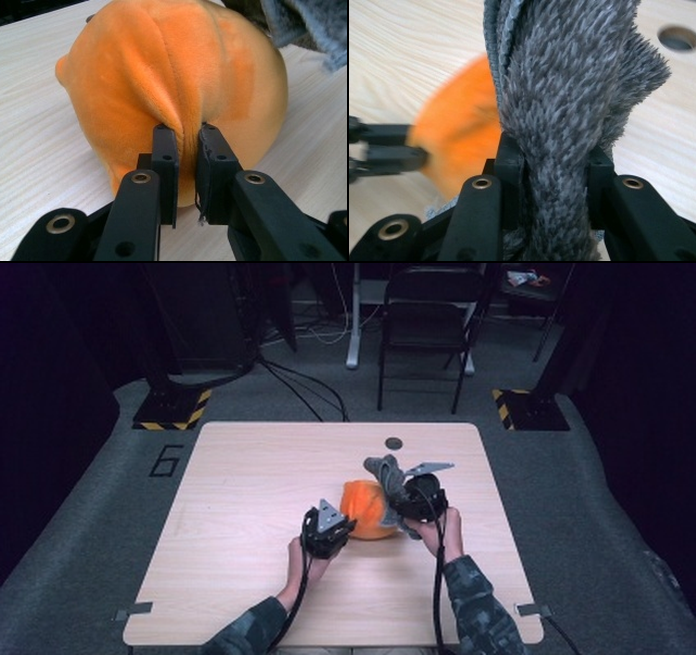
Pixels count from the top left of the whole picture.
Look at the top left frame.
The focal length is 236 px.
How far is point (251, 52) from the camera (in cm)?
12.6
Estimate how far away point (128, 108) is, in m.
0.100
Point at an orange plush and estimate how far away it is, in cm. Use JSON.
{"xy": [162, 70], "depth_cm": 10.6}
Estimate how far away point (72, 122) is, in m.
0.212
